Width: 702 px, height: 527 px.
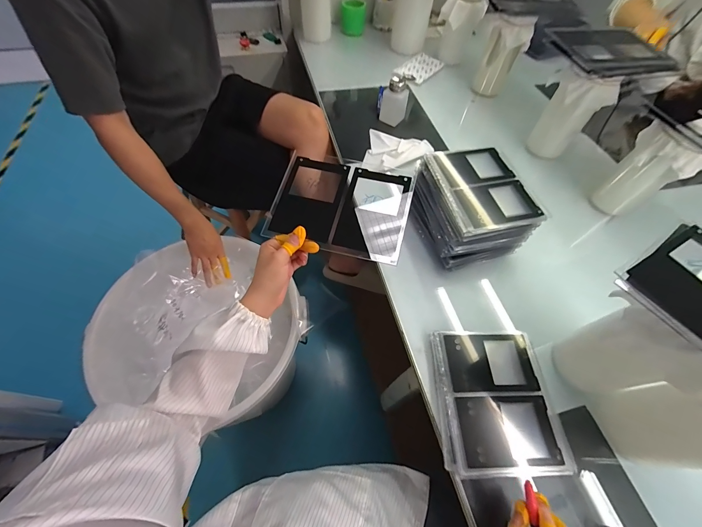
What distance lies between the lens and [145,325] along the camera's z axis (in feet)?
2.653

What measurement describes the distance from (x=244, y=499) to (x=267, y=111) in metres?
0.832

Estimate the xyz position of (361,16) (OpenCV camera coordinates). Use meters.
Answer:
(0.038, -0.890, 1.075)

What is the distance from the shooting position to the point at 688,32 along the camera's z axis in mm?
895

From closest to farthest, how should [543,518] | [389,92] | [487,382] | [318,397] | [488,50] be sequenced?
[543,518], [487,382], [389,92], [488,50], [318,397]

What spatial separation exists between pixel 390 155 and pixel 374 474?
26.94 inches

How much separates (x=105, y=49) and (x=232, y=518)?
81.8 cm

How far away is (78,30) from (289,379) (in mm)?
1104

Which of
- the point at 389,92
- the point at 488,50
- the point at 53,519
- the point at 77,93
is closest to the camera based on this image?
the point at 53,519

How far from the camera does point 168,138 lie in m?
0.768

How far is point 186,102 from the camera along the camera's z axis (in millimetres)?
751

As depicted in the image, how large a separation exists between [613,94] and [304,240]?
2.421 ft

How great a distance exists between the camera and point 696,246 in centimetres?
34.0

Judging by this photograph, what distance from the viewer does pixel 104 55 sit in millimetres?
551

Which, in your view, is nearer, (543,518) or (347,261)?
(543,518)

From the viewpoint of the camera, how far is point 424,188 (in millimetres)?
612

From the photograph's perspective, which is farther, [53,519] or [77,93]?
[77,93]

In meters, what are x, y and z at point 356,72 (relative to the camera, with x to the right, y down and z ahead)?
(0.018, -0.687, 1.074)

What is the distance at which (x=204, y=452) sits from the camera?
94.8 cm

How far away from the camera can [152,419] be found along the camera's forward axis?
1.049 ft

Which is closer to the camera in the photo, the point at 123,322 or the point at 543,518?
the point at 543,518

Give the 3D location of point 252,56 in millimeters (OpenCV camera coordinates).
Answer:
(-377, -793, 1146)

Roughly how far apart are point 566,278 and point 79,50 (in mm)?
1192
